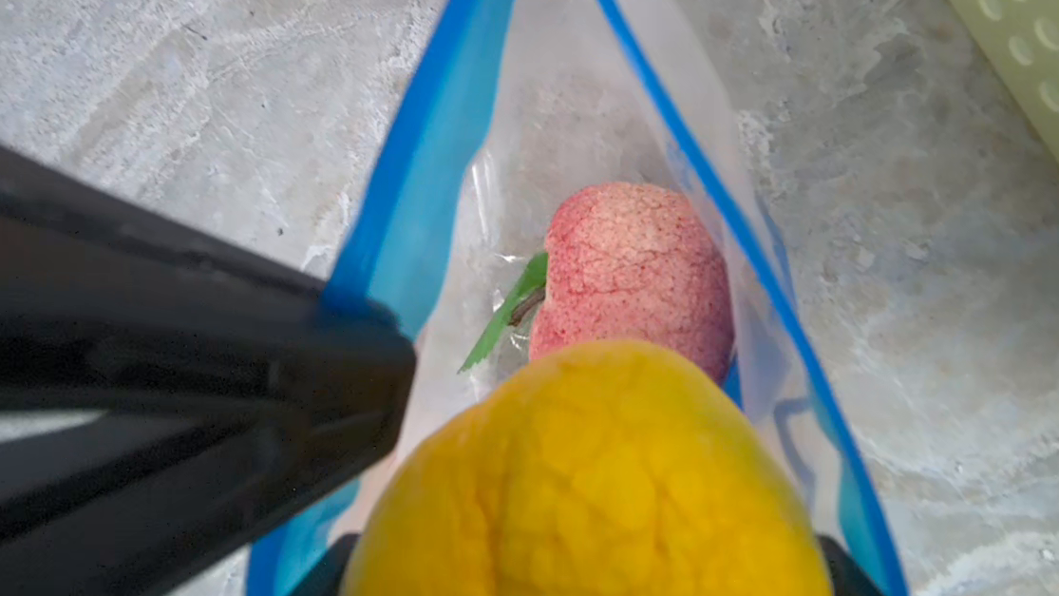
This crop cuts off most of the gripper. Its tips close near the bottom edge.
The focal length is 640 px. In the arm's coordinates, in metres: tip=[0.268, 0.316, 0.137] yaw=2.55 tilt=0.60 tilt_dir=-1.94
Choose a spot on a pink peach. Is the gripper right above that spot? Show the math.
Pink peach: pixel (638, 268)
Spot straight below the gripper: (595, 572)
Gap right in the picture ≈ 0.001 m
Gap up in the picture ≈ 0.044 m
Picture right, in the arm's axes = (cos(yaw), sin(yaw)) = (cos(2.55), sin(2.55)) = (-0.830, 0.558)
Picture up, in the arm's axes = (-sin(yaw), cos(yaw)) = (-0.558, -0.830)
Move = gap right · picture right + gap up · picture up = 0.001 · (-0.830, 0.558) + 0.044 · (-0.558, -0.830) = (-0.025, -0.036) m
Target = tip + move = (0.268, 0.316) + (-0.025, -0.036) = (0.243, 0.280) m
Length of the move = √((-0.025)² + (-0.036)²) = 0.044 m
Lined up (within 0.02 m)? 0.044 ≥ 0.02, so no
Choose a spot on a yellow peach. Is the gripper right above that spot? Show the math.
Yellow peach: pixel (588, 555)
Spot straight below the gripper: (595, 572)
Gap right in the picture ≈ 0.003 m
Gap up in the picture ≈ 0.013 m
Picture right, in the arm's axes = (cos(yaw), sin(yaw)) = (cos(2.55), sin(2.55)) = (-0.830, 0.558)
Picture up, in the arm's axes = (-sin(yaw), cos(yaw)) = (-0.558, -0.830)
Move = gap right · picture right + gap up · picture up = 0.003 · (-0.830, 0.558) + 0.013 · (-0.558, -0.830) = (-0.010, -0.009) m
Target = tip + move = (0.268, 0.316) + (-0.010, -0.009) = (0.258, 0.307) m
Length of the move = √((-0.010)² + (-0.009)²) = 0.013 m
Lined up (within 0.02 m)? 0.013 < 0.02, so yes
